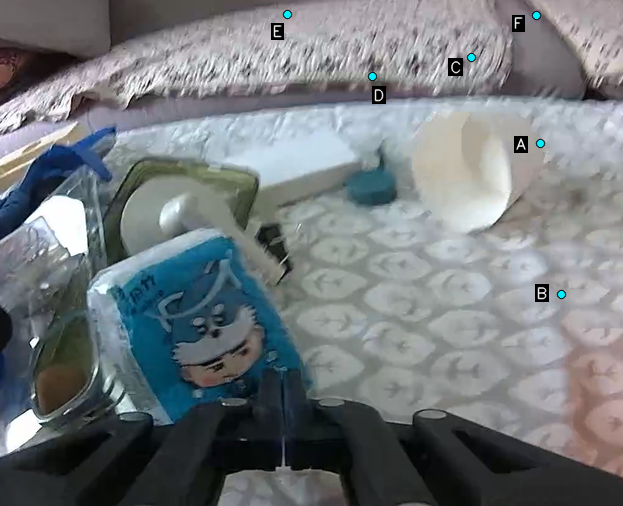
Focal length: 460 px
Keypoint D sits 62.7 centimetres from the camera.
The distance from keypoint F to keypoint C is 33.1 centimetres.
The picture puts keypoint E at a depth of 94.4 centimetres.
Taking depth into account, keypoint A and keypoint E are 90.5 centimetres apart.
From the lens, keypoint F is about 74.8 centimetres away.
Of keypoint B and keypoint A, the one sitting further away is keypoint A.
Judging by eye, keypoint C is 59.3 centimetres from the camera.
